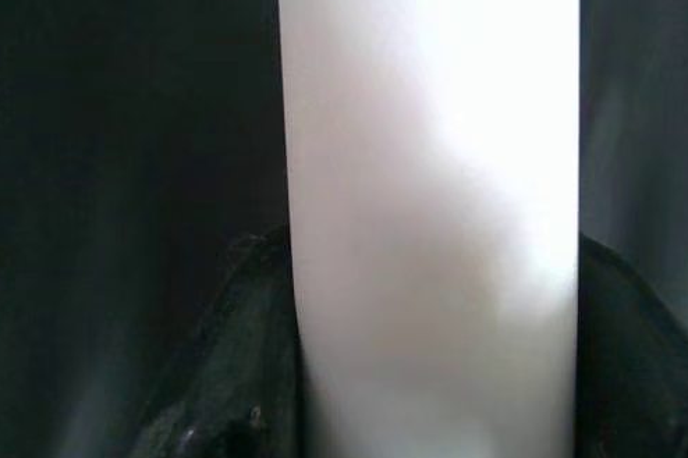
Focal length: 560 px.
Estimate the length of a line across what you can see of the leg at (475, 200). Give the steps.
Physical span ≈ 3.6 cm
Edges: (288, 200), (577, 200)
Span in the image = 577 - 288 = 289 px
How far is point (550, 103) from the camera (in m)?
0.066
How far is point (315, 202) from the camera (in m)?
0.067
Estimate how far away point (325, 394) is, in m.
0.068
